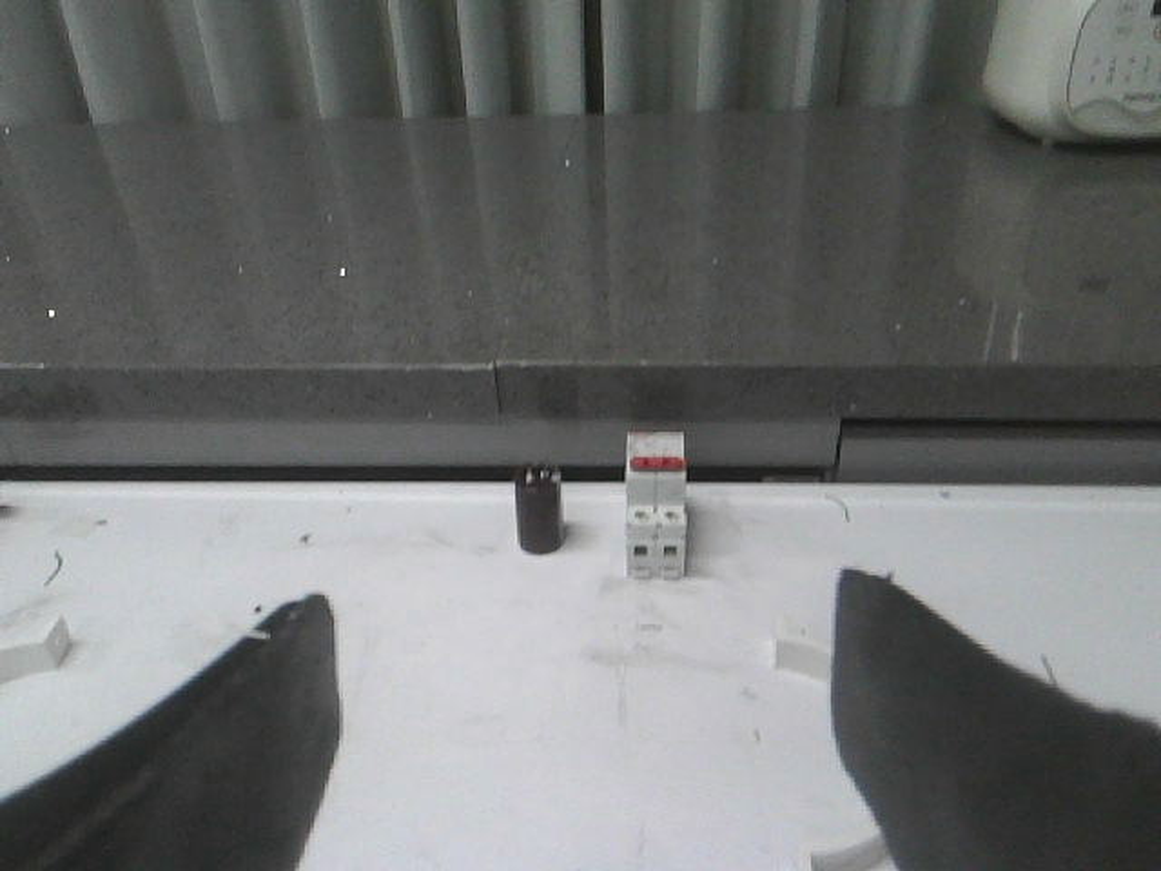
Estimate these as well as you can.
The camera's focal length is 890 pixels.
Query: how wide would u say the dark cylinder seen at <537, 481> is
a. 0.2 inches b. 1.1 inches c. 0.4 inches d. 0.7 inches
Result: b
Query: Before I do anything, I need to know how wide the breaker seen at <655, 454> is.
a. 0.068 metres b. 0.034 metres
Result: b
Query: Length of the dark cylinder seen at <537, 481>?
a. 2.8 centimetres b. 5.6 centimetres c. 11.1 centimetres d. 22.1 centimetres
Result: b
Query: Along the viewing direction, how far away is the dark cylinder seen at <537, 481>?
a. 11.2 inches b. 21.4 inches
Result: b
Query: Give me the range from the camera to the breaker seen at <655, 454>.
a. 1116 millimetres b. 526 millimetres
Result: b
